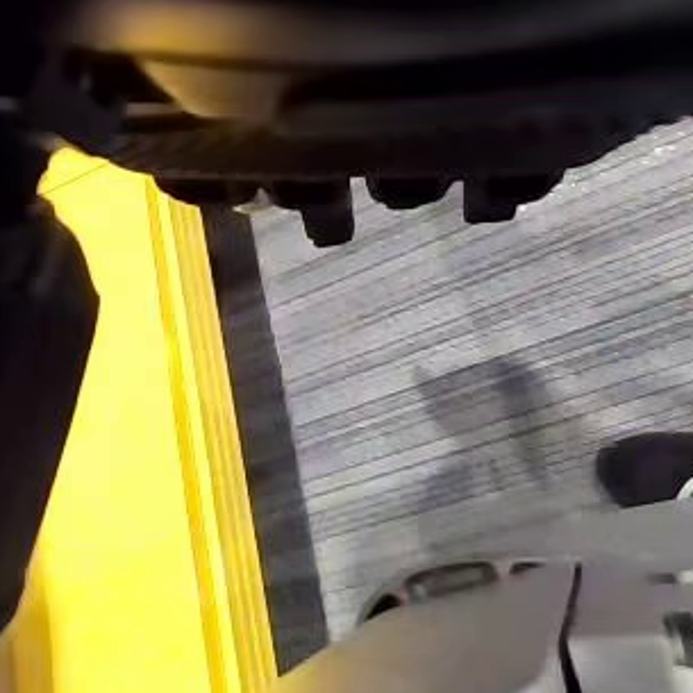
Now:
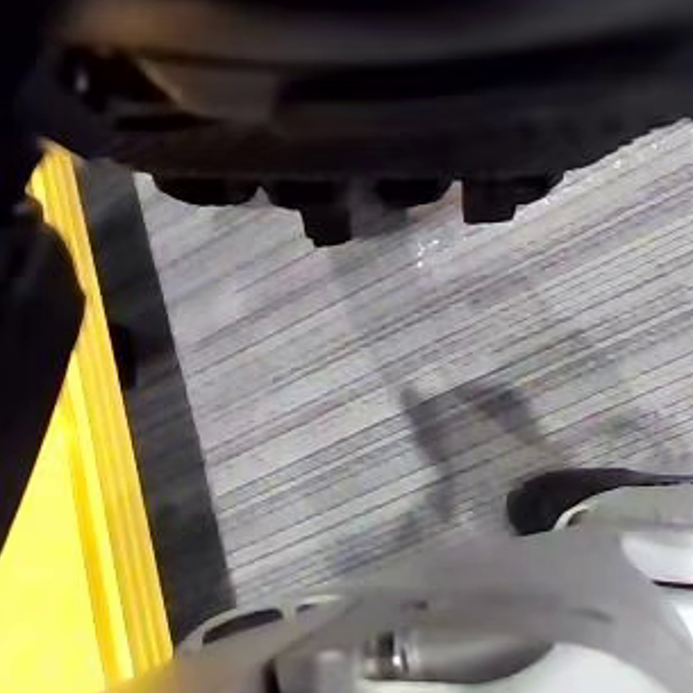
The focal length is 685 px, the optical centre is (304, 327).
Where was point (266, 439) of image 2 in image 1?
[347, 375]
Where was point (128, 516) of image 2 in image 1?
[216, 436]
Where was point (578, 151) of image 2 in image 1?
on the gripper
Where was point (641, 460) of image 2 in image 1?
out of view
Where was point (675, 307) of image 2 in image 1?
out of view
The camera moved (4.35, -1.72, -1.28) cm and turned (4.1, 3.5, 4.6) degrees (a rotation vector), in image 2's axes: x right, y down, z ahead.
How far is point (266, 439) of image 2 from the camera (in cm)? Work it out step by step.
Same point in image 1: (347, 375)
Lens distortion: small
With the camera's turn undone = (347, 375) rotated by (-4.1, -3.5, -4.6) degrees = (311, 422)
Disparity in x = 311 − 266 = 45 px
Pixels from centre = 311 − 304 = 7 px
Depth = (focal length × move right − pixels from centre × move ahead) ÷ disparity = (685 × 4.35 − 7 × (-1.28)) ÷ 45 = (2979.75 − (-8.96)) ÷ 45 = 2988.71 ÷ 45 = 66.4 cm
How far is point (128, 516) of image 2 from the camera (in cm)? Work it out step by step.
Same point in image 1: (216, 436)
Lens distortion: small
With the camera's turn undone = (216, 436) rotated by (-4.1, -3.5, -4.6) degrees = (183, 497)
Disparity in x = 183 − 128 = 55 px
Pixels from centre = 183 − 304 = -121 px
Depth = (focal length × move right − pixels from centre × move ahead) ÷ disparity = (685 × 4.35 − (-121) × (-1.28)) ÷ 55 = (2979.75 − 154.88) ÷ 55 = 2824.87 ÷ 55 = 51.4 cm
